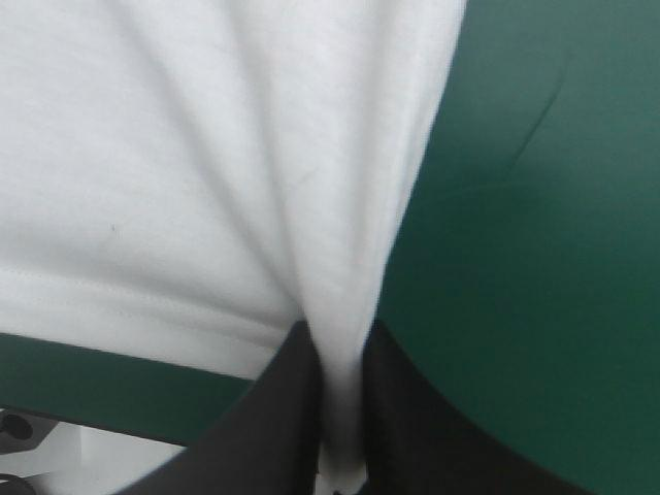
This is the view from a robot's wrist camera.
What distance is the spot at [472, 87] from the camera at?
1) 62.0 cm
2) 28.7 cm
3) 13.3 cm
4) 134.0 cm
3) 13.3 cm
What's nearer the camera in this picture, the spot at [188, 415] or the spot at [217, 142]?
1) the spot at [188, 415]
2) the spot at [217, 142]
2) the spot at [217, 142]
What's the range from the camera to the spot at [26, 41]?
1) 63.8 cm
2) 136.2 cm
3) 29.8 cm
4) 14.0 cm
4) 14.0 cm
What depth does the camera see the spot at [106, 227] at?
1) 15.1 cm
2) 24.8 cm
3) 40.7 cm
1) 15.1 cm
